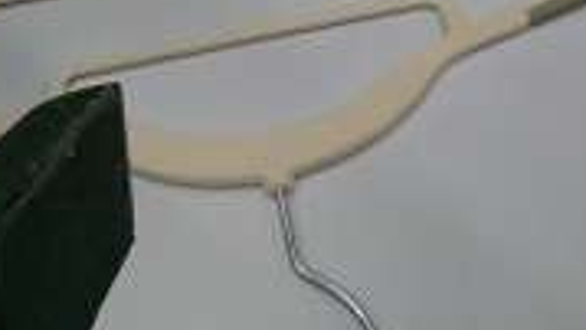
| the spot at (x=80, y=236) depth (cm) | 9 |
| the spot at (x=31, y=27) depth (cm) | 29 |
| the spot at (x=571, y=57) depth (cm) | 24 |
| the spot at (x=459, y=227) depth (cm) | 21 |
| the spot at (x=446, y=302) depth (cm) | 20 |
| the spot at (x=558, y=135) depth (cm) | 22 |
